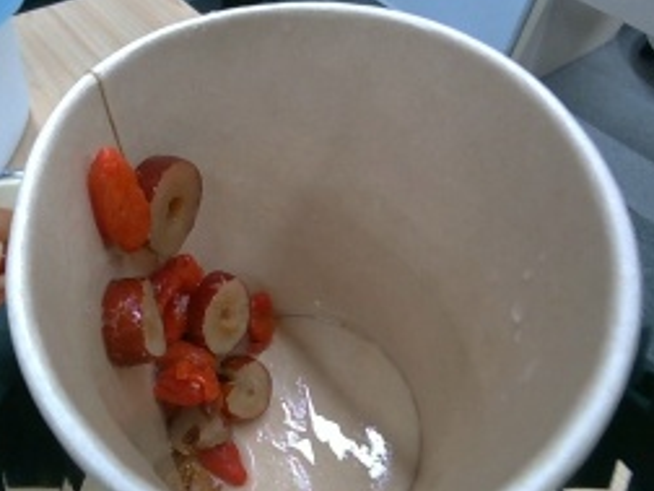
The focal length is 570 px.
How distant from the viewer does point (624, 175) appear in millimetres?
1513

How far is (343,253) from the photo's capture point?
0.158 metres

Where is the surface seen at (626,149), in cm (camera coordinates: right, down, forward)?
(76.4, -25.1, 157.9)

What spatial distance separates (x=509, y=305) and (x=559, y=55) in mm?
1812

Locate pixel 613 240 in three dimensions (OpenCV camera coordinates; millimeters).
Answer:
(35, -1, 76)

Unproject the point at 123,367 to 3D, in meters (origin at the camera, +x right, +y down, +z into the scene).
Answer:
(-0.037, 0.022, 0.100)

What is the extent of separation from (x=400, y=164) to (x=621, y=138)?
1681 millimetres

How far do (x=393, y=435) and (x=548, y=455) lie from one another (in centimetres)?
9.0

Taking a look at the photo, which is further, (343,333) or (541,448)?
(343,333)

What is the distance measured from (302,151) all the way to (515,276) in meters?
0.056

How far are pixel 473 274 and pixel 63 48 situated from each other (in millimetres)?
560

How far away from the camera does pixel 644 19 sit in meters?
1.311

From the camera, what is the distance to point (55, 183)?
0.076m

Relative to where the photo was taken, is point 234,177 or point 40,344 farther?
point 234,177

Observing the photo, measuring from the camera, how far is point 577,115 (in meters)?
1.646

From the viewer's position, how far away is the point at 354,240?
0.151 meters

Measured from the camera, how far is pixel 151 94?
9.4cm

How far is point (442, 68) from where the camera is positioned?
96 millimetres

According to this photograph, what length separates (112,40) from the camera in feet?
1.841

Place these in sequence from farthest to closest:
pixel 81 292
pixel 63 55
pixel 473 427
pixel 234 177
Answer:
pixel 63 55, pixel 234 177, pixel 473 427, pixel 81 292

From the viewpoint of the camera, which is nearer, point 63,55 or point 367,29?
point 367,29

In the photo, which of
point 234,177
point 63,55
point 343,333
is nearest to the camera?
point 234,177

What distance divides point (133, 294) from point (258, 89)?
0.047 meters
